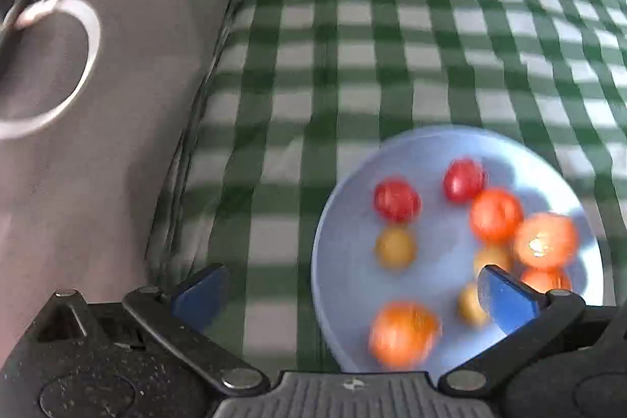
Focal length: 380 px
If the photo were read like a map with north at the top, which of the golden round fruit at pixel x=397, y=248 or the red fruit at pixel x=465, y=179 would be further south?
The golden round fruit
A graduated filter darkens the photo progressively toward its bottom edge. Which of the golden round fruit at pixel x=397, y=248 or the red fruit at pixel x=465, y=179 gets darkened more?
The golden round fruit
